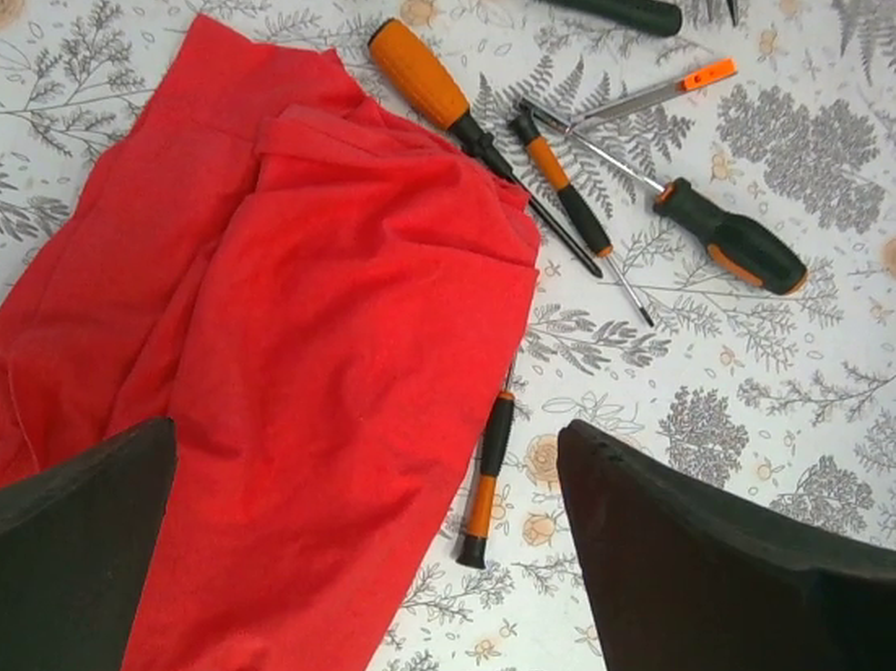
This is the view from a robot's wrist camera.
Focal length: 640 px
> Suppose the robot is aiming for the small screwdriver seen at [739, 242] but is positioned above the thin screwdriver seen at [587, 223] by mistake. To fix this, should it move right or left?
right
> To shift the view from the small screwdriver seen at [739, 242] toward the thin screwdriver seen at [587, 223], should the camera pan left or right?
left
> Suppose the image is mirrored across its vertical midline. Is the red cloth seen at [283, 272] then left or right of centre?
right
